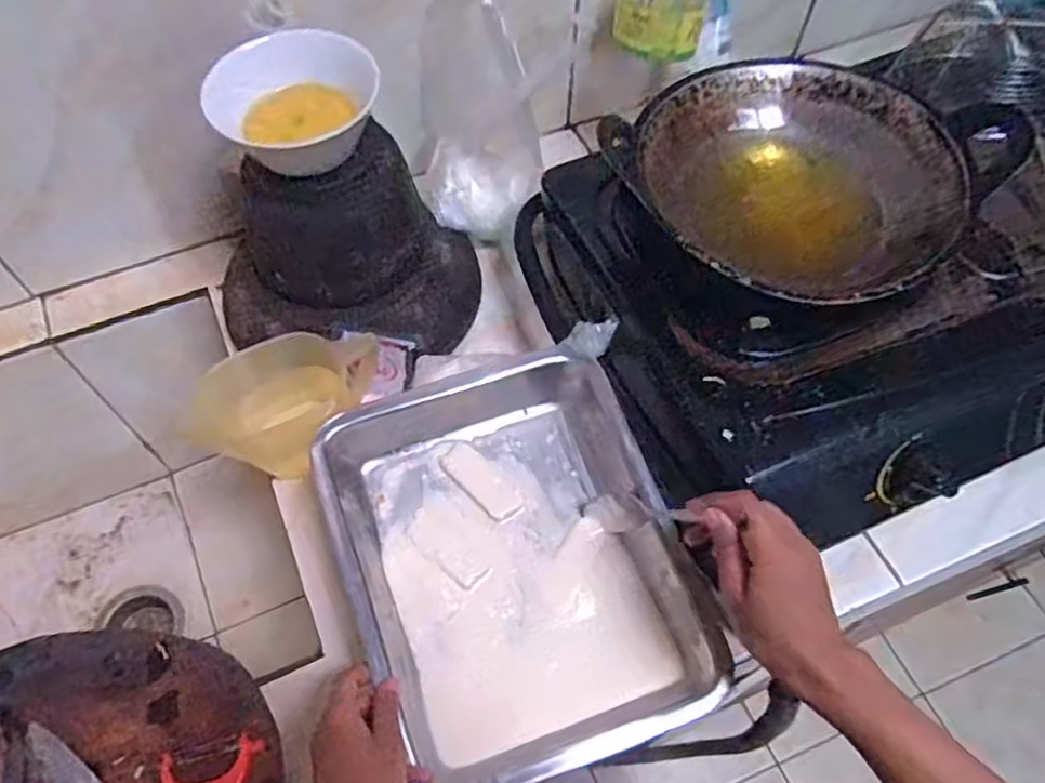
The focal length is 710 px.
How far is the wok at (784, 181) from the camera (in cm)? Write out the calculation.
Opposite edges: (606, 115), (930, 275)
True size ≈ 27.5 cm
Size in the image = √((930 − 606)² + (275 − 115)²) = 361 px
Distance from the camera = focal length × true size / size in the image = 710 × 27.5 / 361 = 54.1 cm
